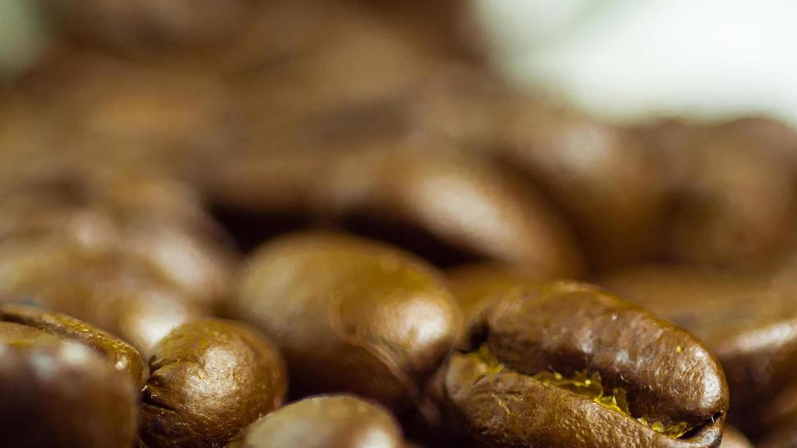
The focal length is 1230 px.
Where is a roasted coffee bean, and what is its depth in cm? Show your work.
Location: (583, 391)
Edge pixels: (447, 362), (719, 419)
Size in the image = √((719 - 447)² + (419 - 362)²) = 278 px
Physical size ≈ 1.1 cm
Distance = focal length × physical size / size in the image = 1230 × 1.1 / 278 = 4.9 cm
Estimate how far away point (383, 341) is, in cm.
5.3
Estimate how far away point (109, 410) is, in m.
0.04
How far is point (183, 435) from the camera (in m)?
0.05
